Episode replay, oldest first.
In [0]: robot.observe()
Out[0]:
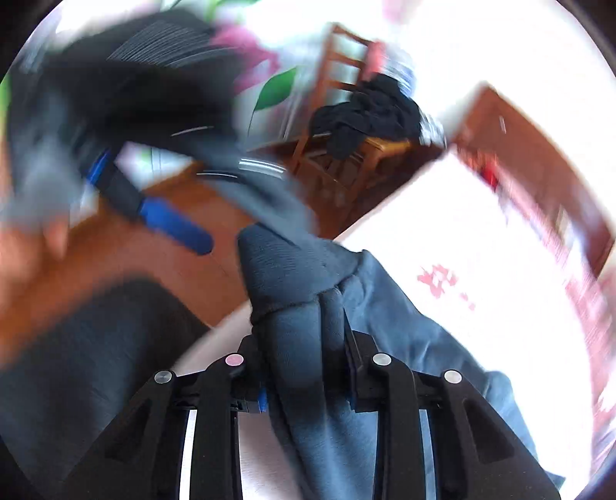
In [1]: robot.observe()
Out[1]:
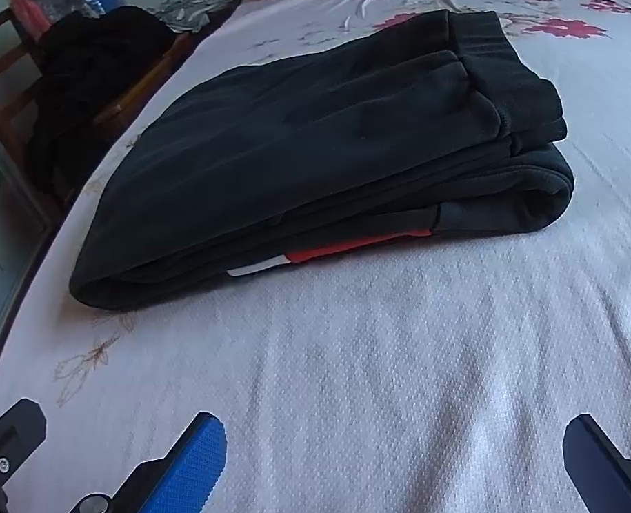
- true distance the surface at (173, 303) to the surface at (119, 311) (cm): 4.5
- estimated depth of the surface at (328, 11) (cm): 75.6
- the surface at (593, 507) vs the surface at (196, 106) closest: surface at (593, 507)
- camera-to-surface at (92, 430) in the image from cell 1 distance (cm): 18.8
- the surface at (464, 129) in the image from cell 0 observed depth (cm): 122.2
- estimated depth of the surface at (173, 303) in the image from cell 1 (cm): 23.4
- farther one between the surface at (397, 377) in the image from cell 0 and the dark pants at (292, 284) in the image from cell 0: dark pants at (292, 284) in the image from cell 0
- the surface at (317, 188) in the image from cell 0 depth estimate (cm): 127.8
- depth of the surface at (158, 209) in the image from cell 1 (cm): 22.1
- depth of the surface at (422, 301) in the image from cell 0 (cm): 25.6
